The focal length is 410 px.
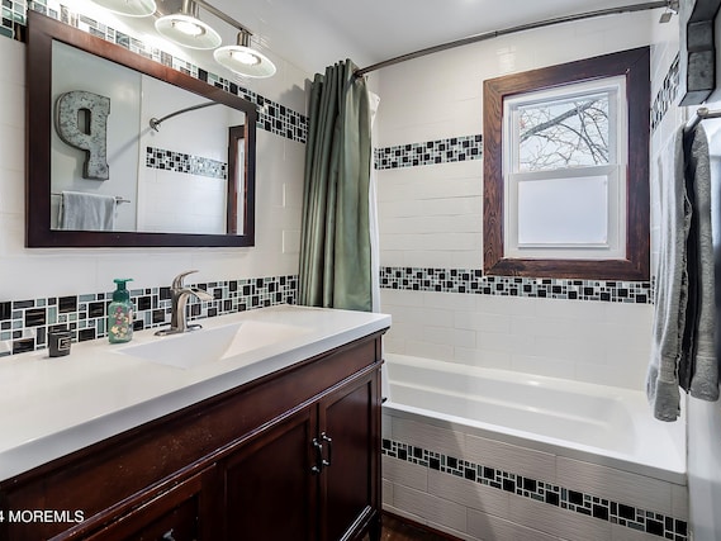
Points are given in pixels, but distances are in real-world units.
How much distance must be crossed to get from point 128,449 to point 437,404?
79.3 inches

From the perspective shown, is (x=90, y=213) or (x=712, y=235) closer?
(x=712, y=235)

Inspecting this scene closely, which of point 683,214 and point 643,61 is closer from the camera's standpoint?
point 683,214

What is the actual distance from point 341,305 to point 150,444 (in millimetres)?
1230

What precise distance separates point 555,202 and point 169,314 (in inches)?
79.3

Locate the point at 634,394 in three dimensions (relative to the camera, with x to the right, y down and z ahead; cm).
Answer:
(137, 62, 205)

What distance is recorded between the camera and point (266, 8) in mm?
1909

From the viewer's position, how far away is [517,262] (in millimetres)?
2344

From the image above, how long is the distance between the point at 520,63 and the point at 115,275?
2.29 m

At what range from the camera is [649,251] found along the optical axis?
2.02 m

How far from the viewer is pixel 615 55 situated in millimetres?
2089

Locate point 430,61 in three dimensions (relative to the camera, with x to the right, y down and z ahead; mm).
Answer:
(439, -1315, 2590)

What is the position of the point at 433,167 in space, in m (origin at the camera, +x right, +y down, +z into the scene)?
(0.46, -0.64, 2.59)

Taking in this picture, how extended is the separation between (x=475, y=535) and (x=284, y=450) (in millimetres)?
1105

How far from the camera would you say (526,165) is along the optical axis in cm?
237

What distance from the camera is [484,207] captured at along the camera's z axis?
7.97 feet

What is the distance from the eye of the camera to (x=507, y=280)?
239 cm

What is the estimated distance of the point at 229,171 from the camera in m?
1.71

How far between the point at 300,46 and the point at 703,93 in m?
1.78

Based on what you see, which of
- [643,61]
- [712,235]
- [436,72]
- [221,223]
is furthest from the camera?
[436,72]

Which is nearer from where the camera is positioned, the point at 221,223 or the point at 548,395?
the point at 221,223

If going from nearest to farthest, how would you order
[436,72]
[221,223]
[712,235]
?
[712,235], [221,223], [436,72]

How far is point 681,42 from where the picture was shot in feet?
3.40
